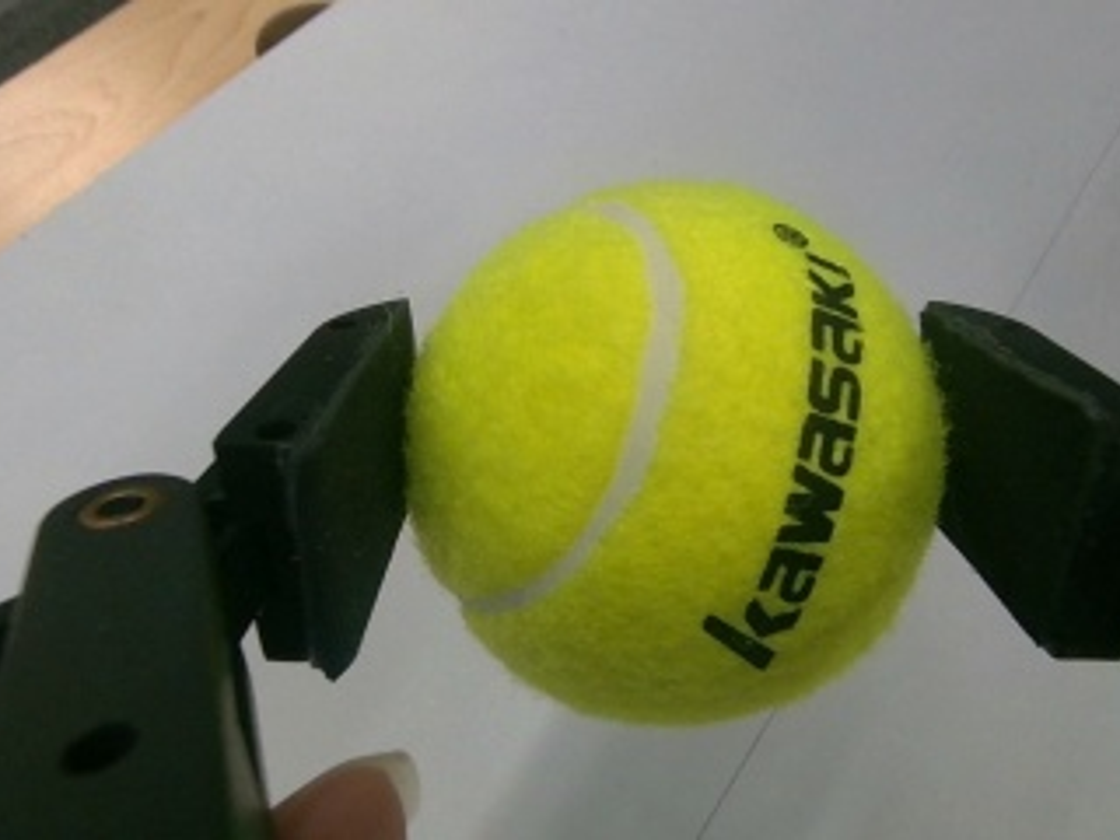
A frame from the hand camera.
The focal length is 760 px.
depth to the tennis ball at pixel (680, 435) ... 8.1cm
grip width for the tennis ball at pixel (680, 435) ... 6.7cm
